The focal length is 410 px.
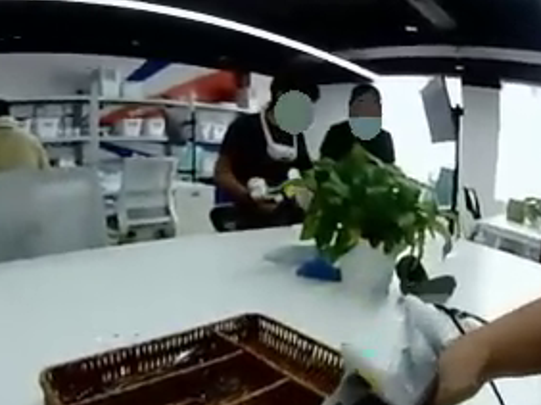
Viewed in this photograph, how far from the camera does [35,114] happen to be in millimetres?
4567

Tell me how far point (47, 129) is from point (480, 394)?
17.349ft

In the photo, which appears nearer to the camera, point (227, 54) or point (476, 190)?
point (476, 190)

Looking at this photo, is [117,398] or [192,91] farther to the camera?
[192,91]

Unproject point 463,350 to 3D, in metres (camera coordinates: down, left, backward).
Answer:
(0.118, -0.181, -0.322)

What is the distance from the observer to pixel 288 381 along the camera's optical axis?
1.455ft

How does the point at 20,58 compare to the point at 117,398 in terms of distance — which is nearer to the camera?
the point at 117,398

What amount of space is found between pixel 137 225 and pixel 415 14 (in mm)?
3682

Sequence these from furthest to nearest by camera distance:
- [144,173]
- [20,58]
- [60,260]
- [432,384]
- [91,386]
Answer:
[20,58] → [144,173] → [60,260] → [91,386] → [432,384]

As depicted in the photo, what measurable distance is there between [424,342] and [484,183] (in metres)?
5.396

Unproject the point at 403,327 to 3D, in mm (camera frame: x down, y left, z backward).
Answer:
(87, -104, -286)

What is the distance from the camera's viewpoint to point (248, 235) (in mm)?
1475

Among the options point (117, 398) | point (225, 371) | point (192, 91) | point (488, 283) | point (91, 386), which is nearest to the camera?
point (117, 398)

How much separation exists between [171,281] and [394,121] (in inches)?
212.82

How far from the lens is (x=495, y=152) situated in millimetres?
4745

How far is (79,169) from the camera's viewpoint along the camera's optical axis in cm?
125.2

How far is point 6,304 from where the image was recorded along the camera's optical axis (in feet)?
2.196

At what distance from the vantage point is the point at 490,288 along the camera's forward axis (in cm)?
108.7

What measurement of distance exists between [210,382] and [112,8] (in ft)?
15.972

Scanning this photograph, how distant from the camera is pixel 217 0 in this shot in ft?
13.416

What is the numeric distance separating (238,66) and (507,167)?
4158 millimetres

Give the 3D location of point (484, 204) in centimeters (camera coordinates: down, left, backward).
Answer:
(-12.6, -285.4, -487.8)

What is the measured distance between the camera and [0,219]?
1.056 meters
